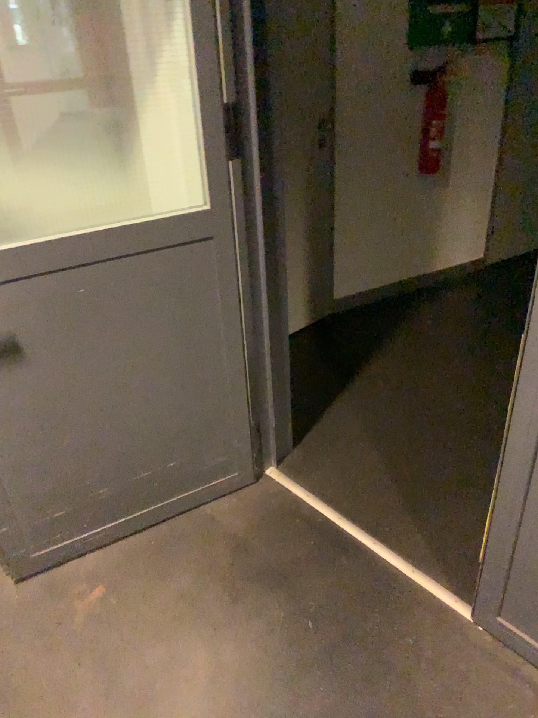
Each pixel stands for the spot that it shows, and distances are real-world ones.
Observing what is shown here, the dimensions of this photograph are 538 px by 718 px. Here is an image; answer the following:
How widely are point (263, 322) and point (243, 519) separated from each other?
671 millimetres

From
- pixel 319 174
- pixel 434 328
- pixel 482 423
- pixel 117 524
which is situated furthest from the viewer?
pixel 434 328

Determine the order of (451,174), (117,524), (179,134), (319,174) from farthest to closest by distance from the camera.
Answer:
(451,174) > (319,174) > (117,524) > (179,134)

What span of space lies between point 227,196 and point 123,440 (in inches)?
31.2

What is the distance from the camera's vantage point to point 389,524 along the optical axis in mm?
1971

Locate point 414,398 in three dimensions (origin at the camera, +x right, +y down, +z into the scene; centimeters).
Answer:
(64, 20, 259)

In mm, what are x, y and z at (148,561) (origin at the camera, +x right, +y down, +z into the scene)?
(-380, 668, 1901)

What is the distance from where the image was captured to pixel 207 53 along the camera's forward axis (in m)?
1.49

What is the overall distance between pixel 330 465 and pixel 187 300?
905 millimetres

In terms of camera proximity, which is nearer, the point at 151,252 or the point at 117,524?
the point at 151,252

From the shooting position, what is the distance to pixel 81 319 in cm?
159

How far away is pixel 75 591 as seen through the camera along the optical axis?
182 centimetres

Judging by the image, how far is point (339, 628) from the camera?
166cm

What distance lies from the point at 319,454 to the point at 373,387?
53 cm

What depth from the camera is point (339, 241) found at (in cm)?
315

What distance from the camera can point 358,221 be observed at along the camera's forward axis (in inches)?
125

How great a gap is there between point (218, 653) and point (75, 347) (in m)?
0.91

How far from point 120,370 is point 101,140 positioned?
628mm

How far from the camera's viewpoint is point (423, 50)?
9.47 feet

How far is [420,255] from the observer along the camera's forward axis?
11.6ft

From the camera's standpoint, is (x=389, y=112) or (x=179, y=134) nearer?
(x=179, y=134)

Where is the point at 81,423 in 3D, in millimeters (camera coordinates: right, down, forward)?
(-540, 209, 1726)
